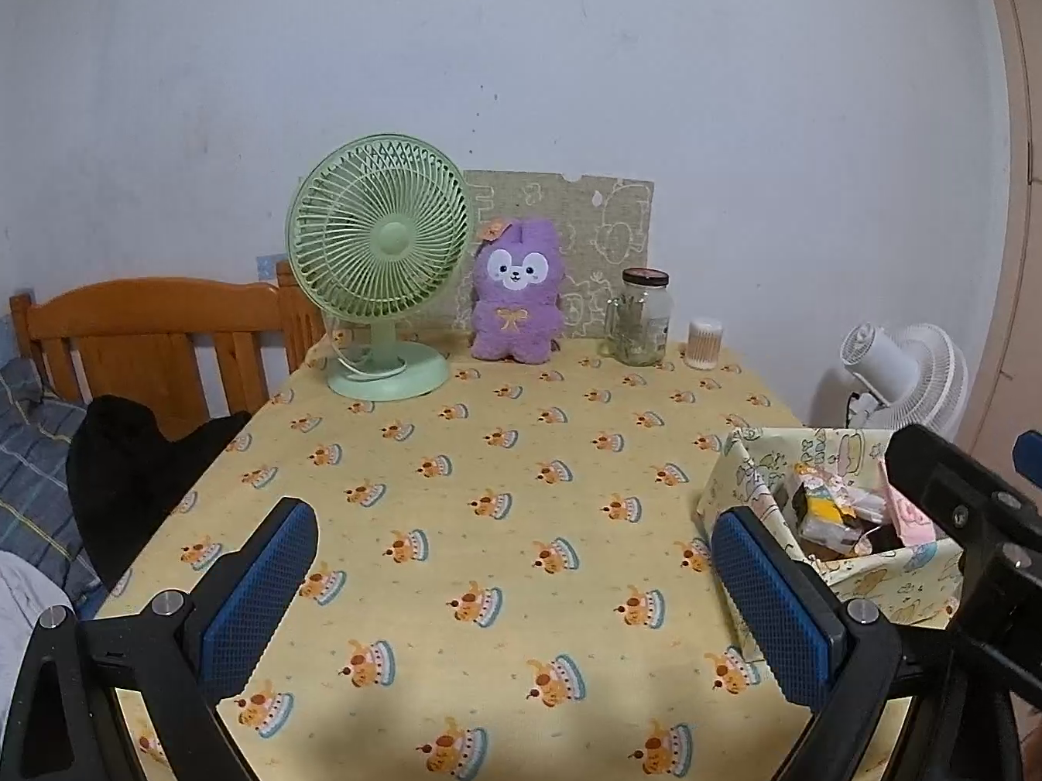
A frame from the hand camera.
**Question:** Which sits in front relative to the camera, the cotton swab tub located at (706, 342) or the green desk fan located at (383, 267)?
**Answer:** the green desk fan

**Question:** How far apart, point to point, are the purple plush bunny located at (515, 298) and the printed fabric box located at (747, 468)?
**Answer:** My estimate is 459 millimetres.

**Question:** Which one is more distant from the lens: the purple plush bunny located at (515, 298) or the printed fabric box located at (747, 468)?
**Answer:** The purple plush bunny is the farther one.

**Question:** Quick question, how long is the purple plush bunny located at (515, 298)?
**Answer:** 223 millimetres or so.

